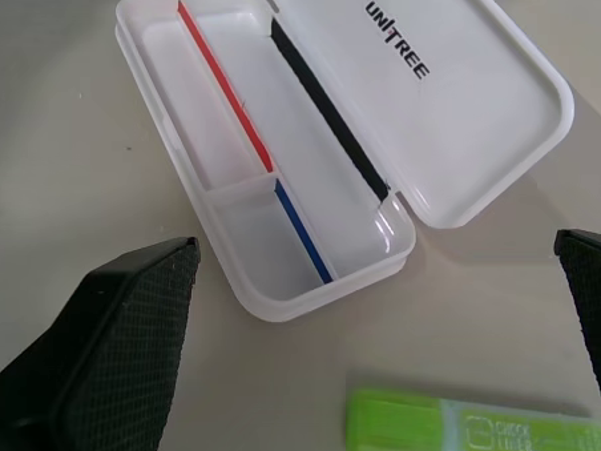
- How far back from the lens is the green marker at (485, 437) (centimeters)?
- 20.2 cm.
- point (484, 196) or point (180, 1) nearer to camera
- Point (484, 196).
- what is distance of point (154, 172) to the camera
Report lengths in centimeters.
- 26.3 cm.
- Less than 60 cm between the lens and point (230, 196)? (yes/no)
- Yes.
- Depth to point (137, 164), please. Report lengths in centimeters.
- 26.4 cm.
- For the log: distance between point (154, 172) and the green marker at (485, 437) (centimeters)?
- 19.0 cm.
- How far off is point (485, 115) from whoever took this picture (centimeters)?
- 23.0 cm.
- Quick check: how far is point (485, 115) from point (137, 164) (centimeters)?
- 16.9 cm.
